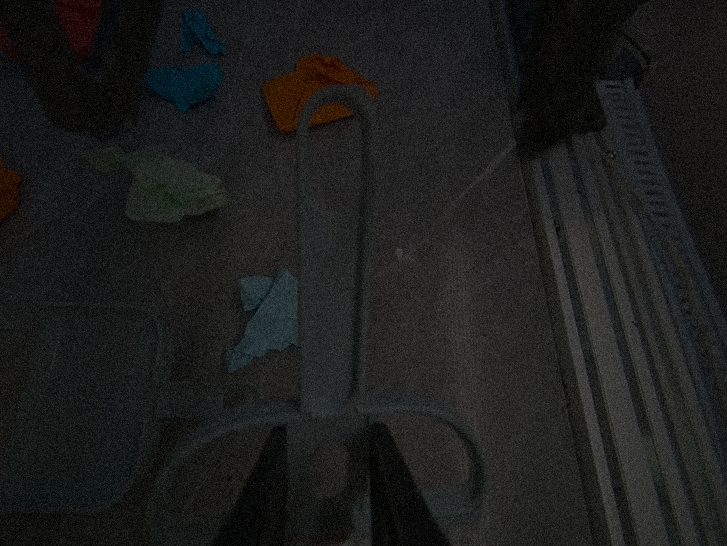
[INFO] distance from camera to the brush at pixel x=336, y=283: 8.0 cm
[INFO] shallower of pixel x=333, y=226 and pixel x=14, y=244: pixel x=333, y=226
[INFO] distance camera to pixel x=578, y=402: 25.1 cm
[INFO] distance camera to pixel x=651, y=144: 34.1 cm
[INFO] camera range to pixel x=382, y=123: 31.8 cm
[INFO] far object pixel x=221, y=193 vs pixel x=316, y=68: pixel x=316, y=68
